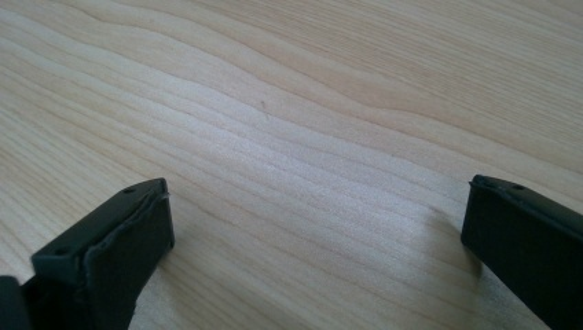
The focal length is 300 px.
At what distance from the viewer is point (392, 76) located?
0.417ft

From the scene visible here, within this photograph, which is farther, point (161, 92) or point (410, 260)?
point (161, 92)

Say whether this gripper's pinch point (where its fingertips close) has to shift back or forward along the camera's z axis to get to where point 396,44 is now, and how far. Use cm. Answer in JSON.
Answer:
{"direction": "forward", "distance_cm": 2.3}

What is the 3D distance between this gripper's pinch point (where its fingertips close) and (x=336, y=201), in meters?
0.013

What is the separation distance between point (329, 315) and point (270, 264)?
0.075ft

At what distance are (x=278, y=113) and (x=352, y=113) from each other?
1.16 inches

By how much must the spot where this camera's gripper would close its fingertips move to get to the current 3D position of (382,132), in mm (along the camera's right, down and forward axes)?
(26, -19, 2)

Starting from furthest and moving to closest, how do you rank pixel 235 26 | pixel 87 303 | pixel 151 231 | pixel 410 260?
pixel 235 26 > pixel 410 260 > pixel 151 231 > pixel 87 303

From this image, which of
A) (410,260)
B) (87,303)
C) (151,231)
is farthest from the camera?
(410,260)

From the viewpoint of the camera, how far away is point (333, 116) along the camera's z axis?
0.388ft

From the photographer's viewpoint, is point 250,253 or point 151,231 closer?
point 151,231

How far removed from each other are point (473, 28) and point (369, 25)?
1.94 inches

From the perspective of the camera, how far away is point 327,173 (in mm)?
107

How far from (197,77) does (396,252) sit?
10.4 centimetres

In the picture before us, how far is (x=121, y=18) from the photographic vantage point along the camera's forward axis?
0.145 m

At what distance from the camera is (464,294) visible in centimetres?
8.9

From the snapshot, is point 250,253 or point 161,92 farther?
point 161,92

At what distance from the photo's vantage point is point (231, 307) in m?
0.089

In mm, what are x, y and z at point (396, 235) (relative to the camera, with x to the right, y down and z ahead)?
(34, 23, 97)

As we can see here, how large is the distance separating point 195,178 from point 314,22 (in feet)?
0.304

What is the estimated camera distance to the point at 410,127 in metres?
0.116

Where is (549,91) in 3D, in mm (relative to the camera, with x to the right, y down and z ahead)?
(107, -30, 123)

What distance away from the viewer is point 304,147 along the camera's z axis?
0.368 feet

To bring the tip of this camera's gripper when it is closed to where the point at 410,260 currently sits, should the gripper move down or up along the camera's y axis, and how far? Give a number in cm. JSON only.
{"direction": "down", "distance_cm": 2.4}

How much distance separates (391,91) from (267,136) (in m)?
0.055

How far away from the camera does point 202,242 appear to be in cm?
9.7

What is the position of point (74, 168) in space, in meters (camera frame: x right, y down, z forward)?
(-0.080, 0.001, 0.109)
